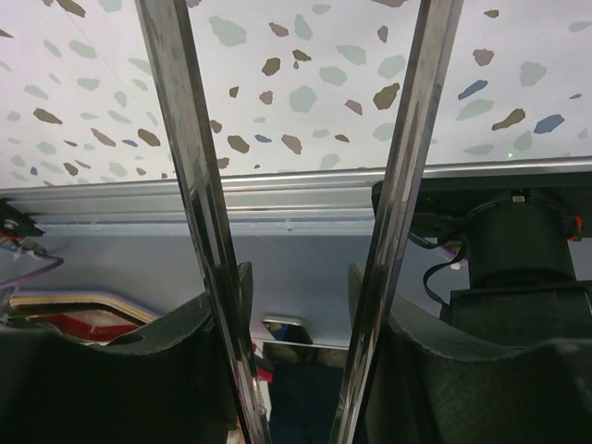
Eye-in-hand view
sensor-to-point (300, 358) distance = 1.082 meters
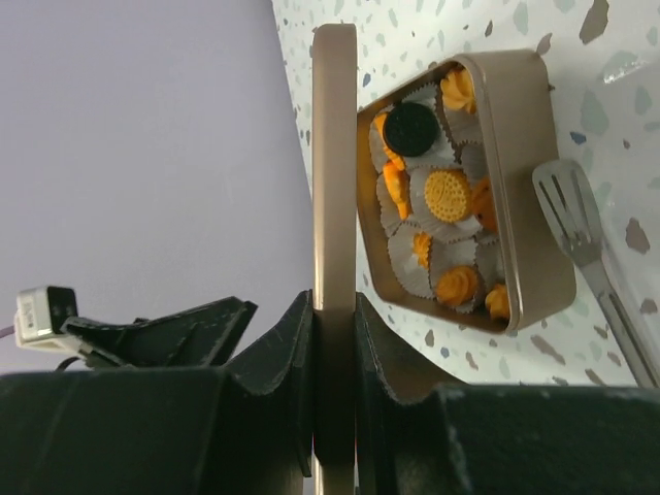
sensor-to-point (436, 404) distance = 0.036 meters
